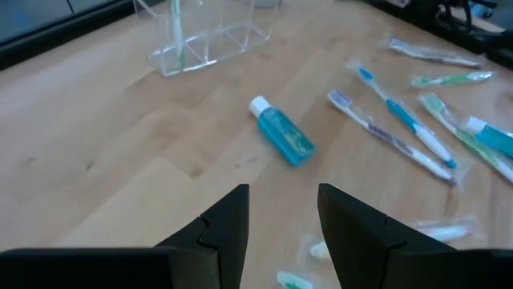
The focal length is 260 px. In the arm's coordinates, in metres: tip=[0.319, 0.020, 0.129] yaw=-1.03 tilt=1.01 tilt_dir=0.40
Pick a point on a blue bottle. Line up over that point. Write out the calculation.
Blue bottle: at (278, 128)
Where the gripper would land: (237, 265)
Offset right in the image ≈ 0.035 m
Offset up in the image ≈ 0.133 m
Image right, in the arm's axes = (cos(yaw), sin(yaw)) = (cos(-1.03), sin(-1.03)) = (0.515, -0.857)
Image up, in the arm's axes = (-sin(yaw), cos(yaw)) = (0.857, 0.515)
Move = offset right × image right + offset up × image up = 0.035 × (0.515, -0.857) + 0.133 × (0.857, 0.515) = (0.132, 0.038) m
New position = tip + move = (0.319, 0.020) + (0.132, 0.038) = (0.451, 0.058) m
Distance to move = √(0.132² + 0.038²) = 0.137 m
Lined up before the move (within 0.02 m)? 0.137 ≥ 0.02, so no
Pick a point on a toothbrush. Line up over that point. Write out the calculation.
Toothbrush: at (396, 108)
Where the gripper would land: (237, 265)
Offset right in the image ≈ 0.205 m
Offset up in the image ≈ 0.202 m
Image right, in the arm's axes = (cos(yaw), sin(yaw)) = (cos(-1.03), sin(-1.03)) = (0.515, -0.857)
Image up, in the arm's axes = (-sin(yaw), cos(yaw)) = (0.857, 0.515)
Move = offset right × image right + offset up × image up = 0.205 × (0.515, -0.857) + 0.202 × (0.857, 0.515) = (0.279, -0.072) m
New position = tip + move = (0.319, 0.020) + (0.279, -0.072) = (0.598, -0.052) m
Distance to move = √(0.279² + (-0.072)²) = 0.288 m
Lined up before the move (within 0.02 m)? 0.288 ≥ 0.02, so no
